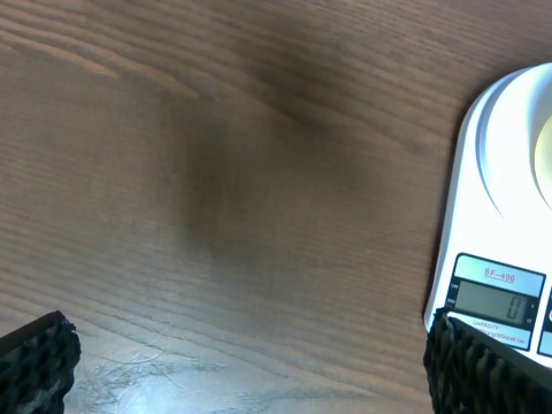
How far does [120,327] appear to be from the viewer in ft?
0.80

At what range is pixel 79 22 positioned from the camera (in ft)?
0.89

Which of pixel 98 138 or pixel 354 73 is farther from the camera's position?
pixel 354 73

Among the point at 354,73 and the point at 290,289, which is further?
the point at 354,73

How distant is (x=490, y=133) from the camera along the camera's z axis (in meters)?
0.27

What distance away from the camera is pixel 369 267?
27.6 centimetres

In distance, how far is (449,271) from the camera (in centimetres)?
26.3

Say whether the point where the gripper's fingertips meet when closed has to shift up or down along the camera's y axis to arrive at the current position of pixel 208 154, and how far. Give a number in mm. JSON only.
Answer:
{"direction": "up", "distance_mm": 72}

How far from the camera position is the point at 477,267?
266mm

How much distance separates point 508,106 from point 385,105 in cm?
8.3

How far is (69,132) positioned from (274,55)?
0.535ft

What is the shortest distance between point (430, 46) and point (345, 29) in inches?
2.84

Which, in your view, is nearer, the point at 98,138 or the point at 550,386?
the point at 550,386

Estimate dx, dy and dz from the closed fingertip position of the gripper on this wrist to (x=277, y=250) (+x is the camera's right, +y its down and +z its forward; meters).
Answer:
(0.007, -0.003, 0.173)

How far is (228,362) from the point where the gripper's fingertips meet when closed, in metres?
0.17

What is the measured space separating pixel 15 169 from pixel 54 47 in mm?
95

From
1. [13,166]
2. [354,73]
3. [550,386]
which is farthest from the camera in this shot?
[354,73]

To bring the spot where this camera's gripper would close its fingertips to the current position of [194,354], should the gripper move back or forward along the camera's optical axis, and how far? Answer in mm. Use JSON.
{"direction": "forward", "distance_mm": 154}

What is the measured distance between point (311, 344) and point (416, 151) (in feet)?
0.55

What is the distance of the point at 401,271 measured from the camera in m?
0.28

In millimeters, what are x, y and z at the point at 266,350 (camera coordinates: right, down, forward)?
(-7, 99, 257)

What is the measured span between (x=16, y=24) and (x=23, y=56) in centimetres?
2.7

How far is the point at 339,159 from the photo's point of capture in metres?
0.29

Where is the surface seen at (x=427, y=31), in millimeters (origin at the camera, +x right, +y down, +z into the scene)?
(124, -145, 314)

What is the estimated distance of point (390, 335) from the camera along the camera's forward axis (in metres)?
0.27

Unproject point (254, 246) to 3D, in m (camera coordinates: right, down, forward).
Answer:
(-0.016, 0.028, 0.266)

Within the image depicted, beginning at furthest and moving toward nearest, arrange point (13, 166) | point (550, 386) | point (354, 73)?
point (354, 73) → point (13, 166) → point (550, 386)
